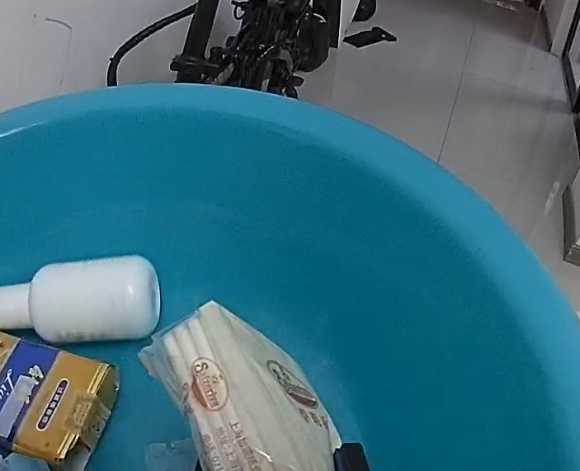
**What's the depth to the surface at (464,430)?
a) 2.3cm
b) 4.3cm
c) 14.9cm
d) 8.0cm**
c

**depth from camera for the surface at (491,278)
a) 15.4cm
b) 8.3cm
c) 4.4cm
d) 2.4cm**
a

**How far is the surface at (375,444) from where the picture was taken?
a) 9.7cm
b) 36.8cm
c) 18.9cm
d) 71.8cm**
c

**What's the z-distance of the surface at (421,112) from the camera?
a) 185.7cm
b) 98.3cm
c) 350.6cm**
a

**How long would a straight line from the surface at (250,157) to the surface at (358,431) be?
a) 22.7cm
b) 6.9cm
c) 3.8cm
d) 12.6cm**
d

**The surface at (358,431) is how far from the camera?
a) 32.6cm
b) 19.8cm
c) 12.0cm
d) 53.7cm**
b

